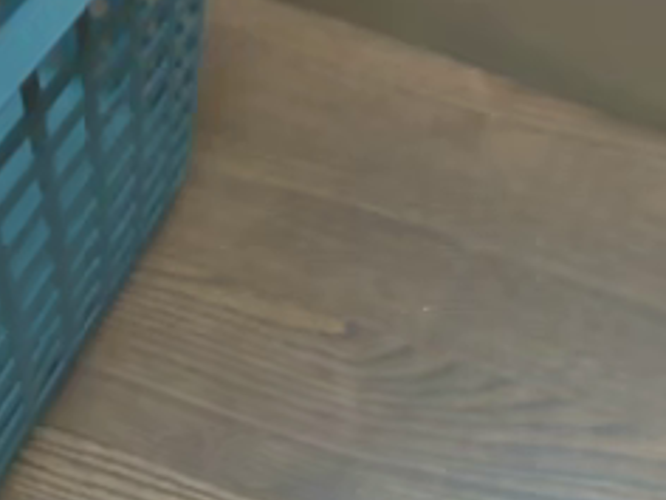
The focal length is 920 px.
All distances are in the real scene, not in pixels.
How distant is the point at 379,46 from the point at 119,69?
356 millimetres

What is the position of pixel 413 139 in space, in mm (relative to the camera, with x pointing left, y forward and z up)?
(-58, 648, 77)

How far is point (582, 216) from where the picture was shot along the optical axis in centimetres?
62.1

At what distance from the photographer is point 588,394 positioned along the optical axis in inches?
21.17

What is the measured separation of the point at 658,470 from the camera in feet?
1.678

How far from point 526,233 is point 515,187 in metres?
0.039

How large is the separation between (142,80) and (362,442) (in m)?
0.227

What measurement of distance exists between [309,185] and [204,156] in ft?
0.231

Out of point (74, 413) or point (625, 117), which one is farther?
point (625, 117)

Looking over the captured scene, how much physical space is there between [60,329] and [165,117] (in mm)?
113

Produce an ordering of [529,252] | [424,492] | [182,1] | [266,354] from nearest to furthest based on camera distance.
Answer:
1. [182,1]
2. [424,492]
3. [266,354]
4. [529,252]

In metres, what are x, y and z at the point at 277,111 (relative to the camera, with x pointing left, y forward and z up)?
(0.036, 0.652, 0.095)

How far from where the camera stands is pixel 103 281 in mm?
479

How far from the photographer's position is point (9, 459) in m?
0.442

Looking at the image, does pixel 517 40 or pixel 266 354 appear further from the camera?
pixel 517 40

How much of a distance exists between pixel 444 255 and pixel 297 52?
0.202 m

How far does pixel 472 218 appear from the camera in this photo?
24.03 inches

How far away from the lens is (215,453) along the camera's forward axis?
1.639ft

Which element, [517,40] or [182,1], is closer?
[182,1]

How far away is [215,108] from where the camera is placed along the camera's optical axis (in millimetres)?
648

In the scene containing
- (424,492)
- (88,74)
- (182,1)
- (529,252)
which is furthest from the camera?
(529,252)

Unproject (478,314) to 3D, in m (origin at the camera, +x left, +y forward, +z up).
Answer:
(-0.092, 0.565, -0.041)

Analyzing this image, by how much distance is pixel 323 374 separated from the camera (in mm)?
533
